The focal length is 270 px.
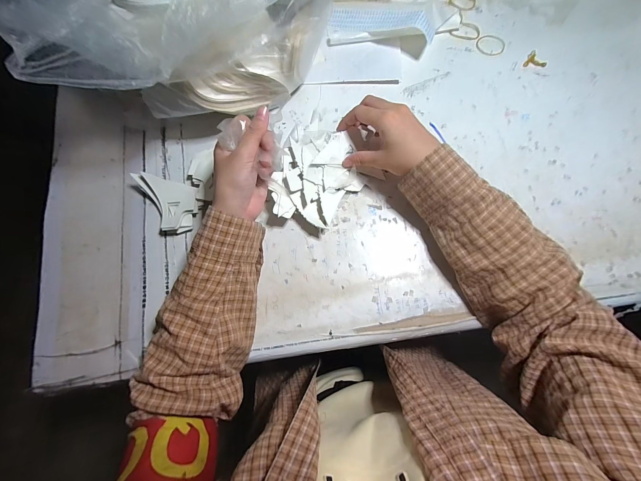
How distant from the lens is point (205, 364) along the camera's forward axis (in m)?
0.265

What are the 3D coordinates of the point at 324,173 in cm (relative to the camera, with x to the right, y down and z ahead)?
(0.6, -8.8, 35.3)

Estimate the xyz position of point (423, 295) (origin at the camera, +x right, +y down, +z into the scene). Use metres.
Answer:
(0.127, 0.068, 0.333)

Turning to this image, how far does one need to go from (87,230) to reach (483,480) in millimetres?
500

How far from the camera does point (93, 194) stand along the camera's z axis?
15.18 inches

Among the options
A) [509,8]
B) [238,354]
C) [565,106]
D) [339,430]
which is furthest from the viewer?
[509,8]

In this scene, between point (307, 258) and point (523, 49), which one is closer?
point (307, 258)

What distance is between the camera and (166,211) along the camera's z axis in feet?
1.190

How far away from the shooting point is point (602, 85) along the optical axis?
40.1cm

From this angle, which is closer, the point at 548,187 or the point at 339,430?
the point at 339,430

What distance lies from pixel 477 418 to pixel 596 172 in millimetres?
375

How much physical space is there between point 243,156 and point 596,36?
0.582m

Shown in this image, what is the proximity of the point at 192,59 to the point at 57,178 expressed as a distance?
27.9 centimetres

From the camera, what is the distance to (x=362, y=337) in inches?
12.93

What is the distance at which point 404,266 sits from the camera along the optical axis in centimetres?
34.4

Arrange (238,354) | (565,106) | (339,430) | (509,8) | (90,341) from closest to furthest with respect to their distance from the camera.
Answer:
(339,430), (238,354), (90,341), (565,106), (509,8)

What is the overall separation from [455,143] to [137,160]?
0.461 metres

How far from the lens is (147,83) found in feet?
0.829

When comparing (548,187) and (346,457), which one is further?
(548,187)

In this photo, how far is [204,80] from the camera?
31.2cm

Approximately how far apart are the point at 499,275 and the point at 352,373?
0.284m

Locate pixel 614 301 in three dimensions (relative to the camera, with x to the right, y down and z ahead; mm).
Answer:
(352, 73, 325)

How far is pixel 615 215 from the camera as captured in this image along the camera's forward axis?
0.348m
